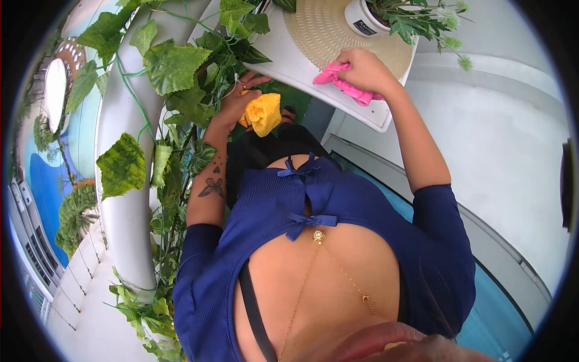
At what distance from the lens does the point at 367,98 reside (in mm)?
277

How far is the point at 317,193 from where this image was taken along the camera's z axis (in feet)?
0.707

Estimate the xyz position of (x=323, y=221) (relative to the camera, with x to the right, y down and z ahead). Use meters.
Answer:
(0.034, 0.038, 0.191)

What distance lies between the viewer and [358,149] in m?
1.020

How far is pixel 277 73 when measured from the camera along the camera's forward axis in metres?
0.325

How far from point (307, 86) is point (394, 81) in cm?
18.7

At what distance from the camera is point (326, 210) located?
199 mm

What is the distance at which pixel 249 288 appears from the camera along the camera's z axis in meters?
0.161

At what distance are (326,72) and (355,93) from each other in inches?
2.64

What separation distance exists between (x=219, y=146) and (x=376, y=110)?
378mm

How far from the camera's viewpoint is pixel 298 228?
0.192 metres

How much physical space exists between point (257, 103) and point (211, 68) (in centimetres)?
13.6

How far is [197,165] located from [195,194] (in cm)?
5.8

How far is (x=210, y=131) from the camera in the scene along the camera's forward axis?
30.7cm

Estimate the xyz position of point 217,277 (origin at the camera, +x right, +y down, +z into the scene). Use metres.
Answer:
(-0.076, 0.095, 0.164)

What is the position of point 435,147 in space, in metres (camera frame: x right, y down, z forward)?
(0.247, -0.065, 0.242)

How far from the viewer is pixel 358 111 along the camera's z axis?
39.8cm

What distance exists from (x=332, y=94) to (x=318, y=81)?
77 mm
